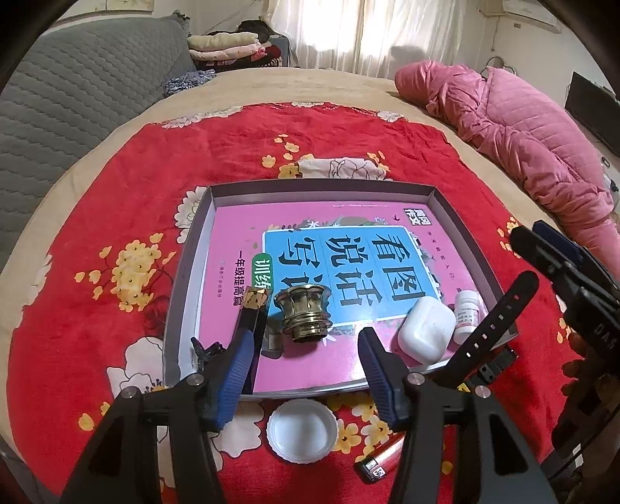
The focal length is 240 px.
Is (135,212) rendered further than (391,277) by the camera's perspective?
Yes

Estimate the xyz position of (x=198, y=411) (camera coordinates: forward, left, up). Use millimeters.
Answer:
(62, 35, -46)

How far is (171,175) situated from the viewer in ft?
1.013

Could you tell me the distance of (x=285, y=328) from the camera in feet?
0.534

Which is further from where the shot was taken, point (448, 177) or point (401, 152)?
point (401, 152)

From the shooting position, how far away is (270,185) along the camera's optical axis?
26.5 cm

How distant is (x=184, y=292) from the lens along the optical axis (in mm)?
182

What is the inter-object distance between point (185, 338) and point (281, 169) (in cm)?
25.0

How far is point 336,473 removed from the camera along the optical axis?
125 millimetres

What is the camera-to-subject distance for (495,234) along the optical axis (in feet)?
0.950

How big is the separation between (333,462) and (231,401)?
0.375 ft

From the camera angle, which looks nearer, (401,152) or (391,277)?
(391,277)

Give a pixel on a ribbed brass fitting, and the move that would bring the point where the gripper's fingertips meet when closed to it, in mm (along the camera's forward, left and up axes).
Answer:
(304, 314), offset (27, 2, 6)

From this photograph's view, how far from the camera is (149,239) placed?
0.759 feet

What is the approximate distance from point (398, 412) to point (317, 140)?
1.362 feet

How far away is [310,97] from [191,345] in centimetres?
76.2

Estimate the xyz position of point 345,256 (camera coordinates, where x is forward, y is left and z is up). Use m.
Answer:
(0.234, -0.038, 0.014)

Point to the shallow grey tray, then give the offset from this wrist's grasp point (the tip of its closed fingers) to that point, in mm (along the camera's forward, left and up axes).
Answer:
(186,271), offset (60, 107, 34)

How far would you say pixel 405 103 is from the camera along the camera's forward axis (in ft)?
2.454
